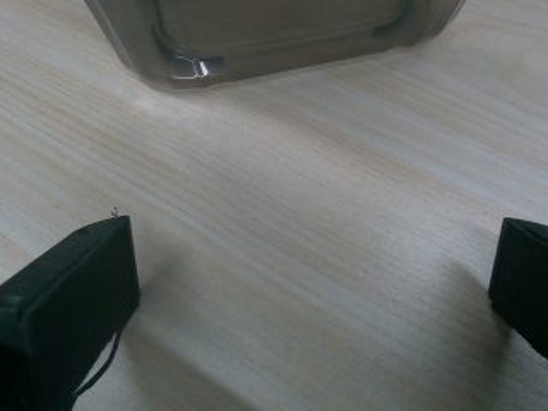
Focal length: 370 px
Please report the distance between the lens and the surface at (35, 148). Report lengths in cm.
12.0 centimetres
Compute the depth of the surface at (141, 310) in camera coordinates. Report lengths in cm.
9.7 centimetres
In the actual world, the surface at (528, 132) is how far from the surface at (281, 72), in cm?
8.5 centimetres
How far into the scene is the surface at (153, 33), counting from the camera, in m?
0.116 metres
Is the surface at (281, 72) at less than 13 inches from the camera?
Yes
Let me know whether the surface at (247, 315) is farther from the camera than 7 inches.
No
